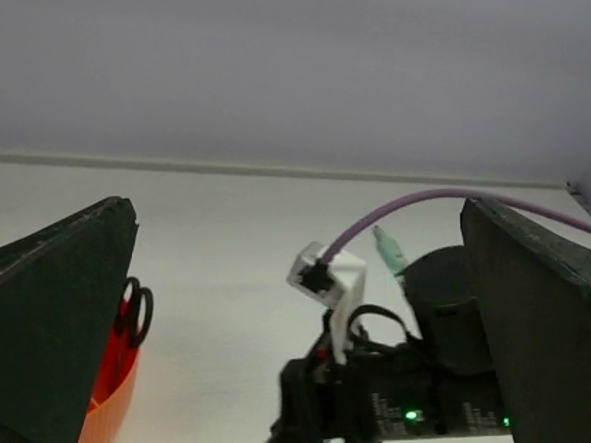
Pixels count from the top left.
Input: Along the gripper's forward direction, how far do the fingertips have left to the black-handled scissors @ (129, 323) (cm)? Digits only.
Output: 9.2
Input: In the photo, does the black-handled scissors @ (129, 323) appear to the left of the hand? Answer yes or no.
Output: yes
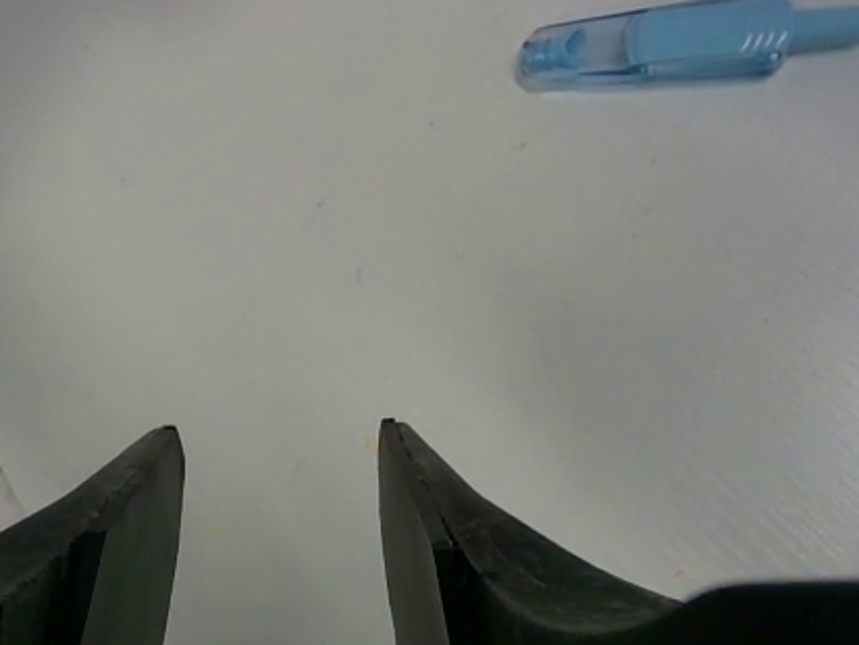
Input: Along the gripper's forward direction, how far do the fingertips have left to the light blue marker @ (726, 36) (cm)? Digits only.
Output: 15.7
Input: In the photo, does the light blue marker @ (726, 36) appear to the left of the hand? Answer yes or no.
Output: no
